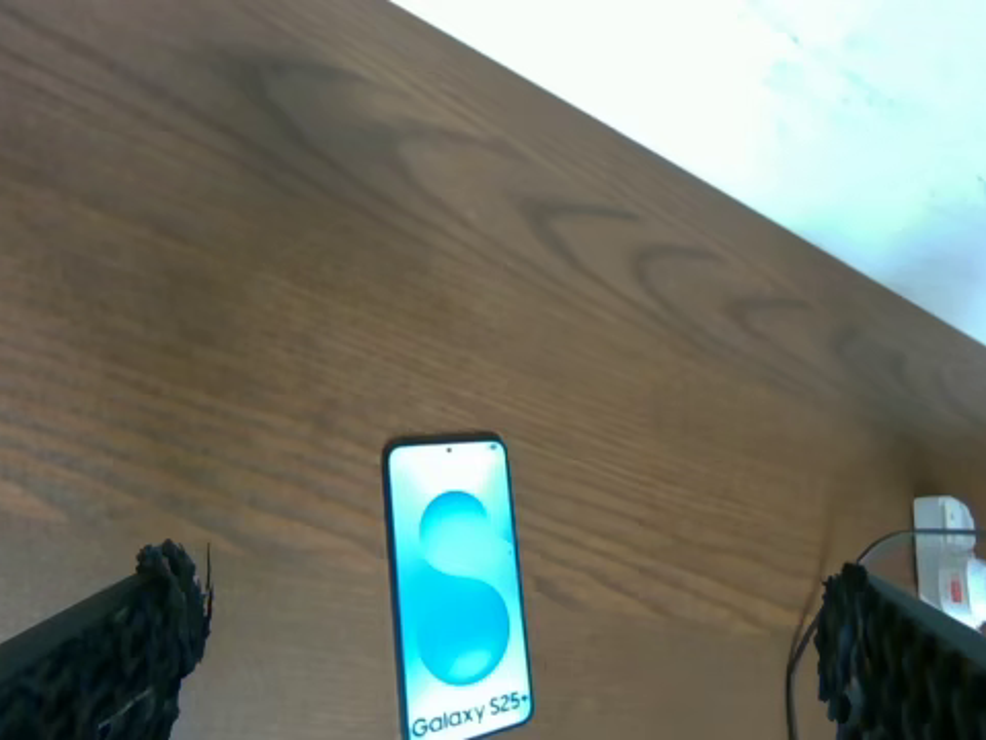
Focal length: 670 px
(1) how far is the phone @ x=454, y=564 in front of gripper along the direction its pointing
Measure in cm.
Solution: 21.0 centimeters forward.
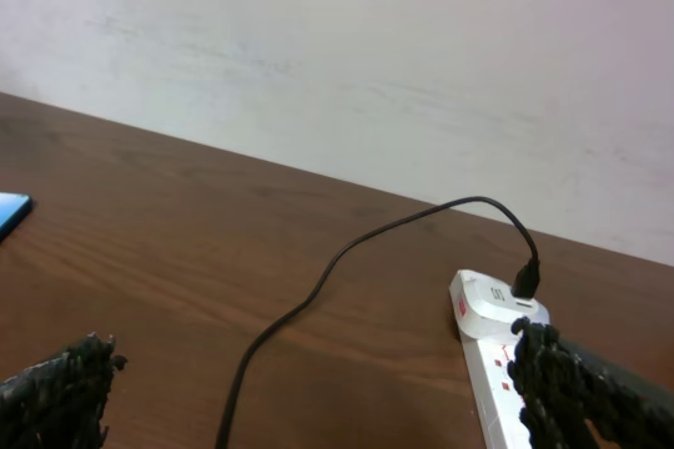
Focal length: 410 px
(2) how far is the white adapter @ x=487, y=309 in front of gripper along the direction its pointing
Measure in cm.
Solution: 19.3 centimeters forward.
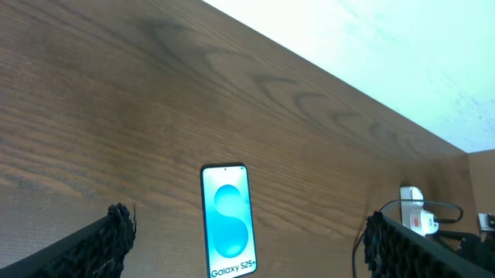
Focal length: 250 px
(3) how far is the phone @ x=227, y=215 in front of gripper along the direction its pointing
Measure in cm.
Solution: 20.8 centimeters forward.
